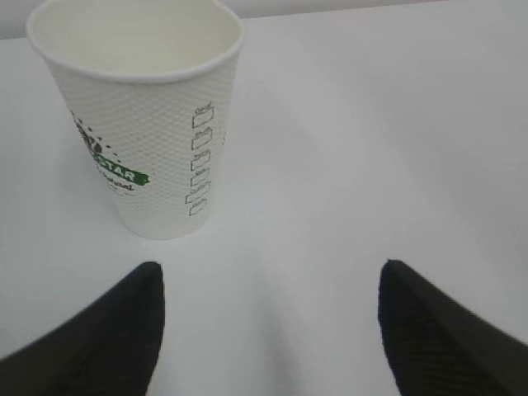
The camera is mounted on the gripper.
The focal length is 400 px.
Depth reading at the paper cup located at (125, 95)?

The paper cup located at (125, 95) sits about 15.4 centimeters away.

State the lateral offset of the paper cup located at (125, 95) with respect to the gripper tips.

5.5 centimeters left.

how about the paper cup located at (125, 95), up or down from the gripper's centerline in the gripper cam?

Up from the camera's view.

